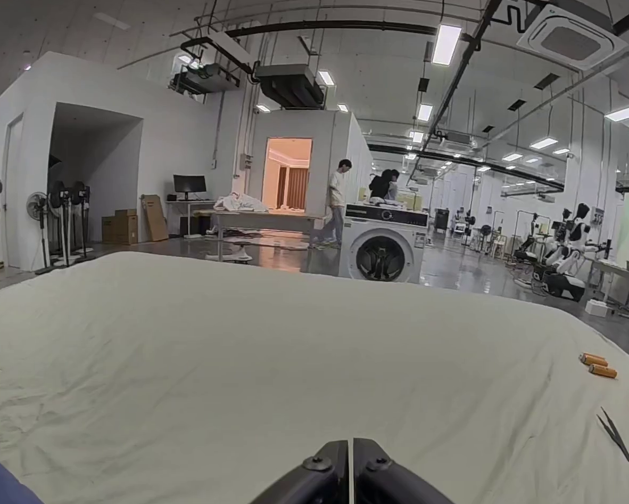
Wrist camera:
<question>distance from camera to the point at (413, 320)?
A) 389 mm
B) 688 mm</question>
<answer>B</answer>
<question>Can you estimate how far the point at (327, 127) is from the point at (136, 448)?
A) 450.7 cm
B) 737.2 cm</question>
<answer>B</answer>
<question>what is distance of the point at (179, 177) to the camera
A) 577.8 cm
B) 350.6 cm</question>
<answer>A</answer>
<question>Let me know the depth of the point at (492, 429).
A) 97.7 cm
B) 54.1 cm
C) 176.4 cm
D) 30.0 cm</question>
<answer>D</answer>
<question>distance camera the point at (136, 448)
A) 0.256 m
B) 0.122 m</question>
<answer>A</answer>
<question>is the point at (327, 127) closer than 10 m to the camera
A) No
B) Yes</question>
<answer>B</answer>
